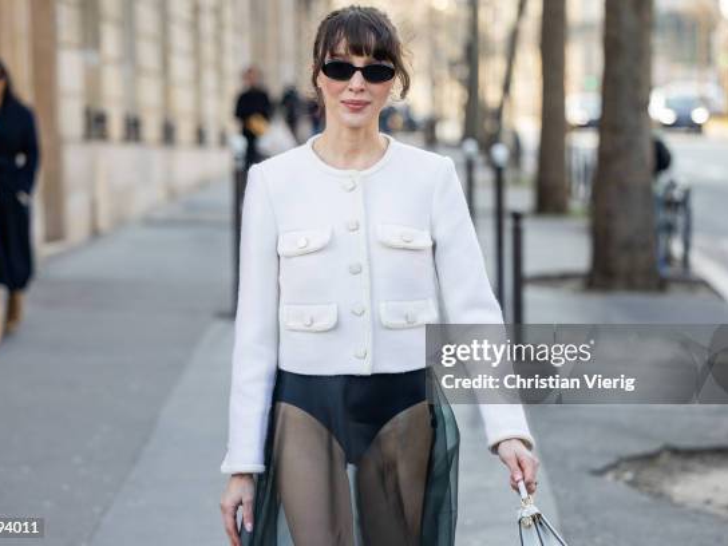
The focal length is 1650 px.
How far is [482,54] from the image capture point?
168 feet

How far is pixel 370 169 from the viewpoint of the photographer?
3.40 m

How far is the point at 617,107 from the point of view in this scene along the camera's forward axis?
13594mm

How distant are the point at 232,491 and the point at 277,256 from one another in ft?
1.62

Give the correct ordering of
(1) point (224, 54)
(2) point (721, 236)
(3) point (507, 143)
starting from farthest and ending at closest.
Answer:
(3) point (507, 143), (1) point (224, 54), (2) point (721, 236)

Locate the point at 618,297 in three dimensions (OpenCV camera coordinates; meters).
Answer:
(2.03, 0.20, 13.13)

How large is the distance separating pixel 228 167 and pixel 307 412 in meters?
29.3

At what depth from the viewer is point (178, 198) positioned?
24496mm

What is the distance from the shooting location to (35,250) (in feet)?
48.8

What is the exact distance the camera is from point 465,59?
42114 mm

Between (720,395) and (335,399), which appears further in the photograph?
(720,395)

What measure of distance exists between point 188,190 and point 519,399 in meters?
22.9

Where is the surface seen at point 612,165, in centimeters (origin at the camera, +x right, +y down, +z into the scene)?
(205, -89, 1361)

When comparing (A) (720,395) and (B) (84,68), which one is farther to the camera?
(B) (84,68)

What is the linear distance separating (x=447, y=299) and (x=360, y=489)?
0.43m

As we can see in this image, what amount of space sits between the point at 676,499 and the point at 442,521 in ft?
11.2

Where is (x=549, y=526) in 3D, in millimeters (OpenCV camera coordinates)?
(350, 479, 3118)

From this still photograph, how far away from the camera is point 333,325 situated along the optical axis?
10.9 feet

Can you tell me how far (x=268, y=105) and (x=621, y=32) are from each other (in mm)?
9587

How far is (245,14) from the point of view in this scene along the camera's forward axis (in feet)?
122

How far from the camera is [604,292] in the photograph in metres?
13.5

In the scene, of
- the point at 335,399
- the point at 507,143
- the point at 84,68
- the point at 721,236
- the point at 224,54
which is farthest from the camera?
the point at 507,143

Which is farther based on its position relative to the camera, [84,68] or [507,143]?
[507,143]
